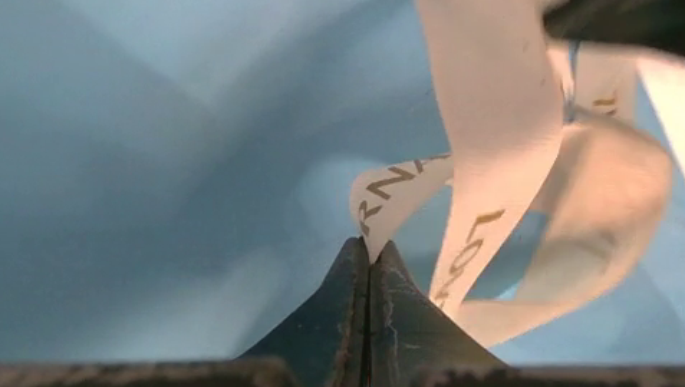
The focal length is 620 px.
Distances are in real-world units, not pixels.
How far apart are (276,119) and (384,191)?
5.7cm

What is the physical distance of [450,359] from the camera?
7.8 cm

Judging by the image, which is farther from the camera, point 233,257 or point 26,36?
point 233,257

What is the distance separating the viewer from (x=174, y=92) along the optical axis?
177 millimetres

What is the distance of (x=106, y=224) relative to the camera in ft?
0.594

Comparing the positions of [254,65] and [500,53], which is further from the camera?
[254,65]

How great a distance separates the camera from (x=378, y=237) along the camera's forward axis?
140 mm

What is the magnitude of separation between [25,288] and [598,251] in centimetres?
18.2

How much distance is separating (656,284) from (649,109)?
0.077 metres

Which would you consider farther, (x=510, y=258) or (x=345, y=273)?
(x=510, y=258)

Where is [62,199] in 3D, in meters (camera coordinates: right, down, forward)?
(-0.077, 0.002, 0.174)

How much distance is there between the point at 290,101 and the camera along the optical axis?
0.192 meters

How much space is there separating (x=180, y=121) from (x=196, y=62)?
0.69 inches

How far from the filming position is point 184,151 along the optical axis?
18.4 centimetres

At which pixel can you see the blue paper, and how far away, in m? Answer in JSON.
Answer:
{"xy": [52, 118], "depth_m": 0.166}

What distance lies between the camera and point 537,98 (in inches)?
5.92

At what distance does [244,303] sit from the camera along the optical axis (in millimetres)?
206

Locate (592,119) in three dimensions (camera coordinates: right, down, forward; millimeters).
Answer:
(85, -25, 204)
